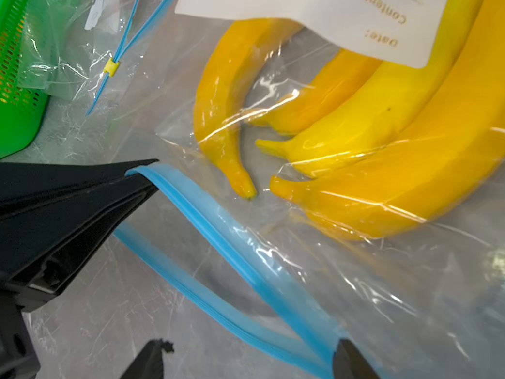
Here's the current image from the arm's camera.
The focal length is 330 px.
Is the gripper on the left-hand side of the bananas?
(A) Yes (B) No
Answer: (A) Yes
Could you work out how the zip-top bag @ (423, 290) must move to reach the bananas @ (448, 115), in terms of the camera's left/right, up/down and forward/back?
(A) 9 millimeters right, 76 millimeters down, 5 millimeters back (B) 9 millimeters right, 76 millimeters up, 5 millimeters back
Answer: (B) 9 millimeters right, 76 millimeters up, 5 millimeters back
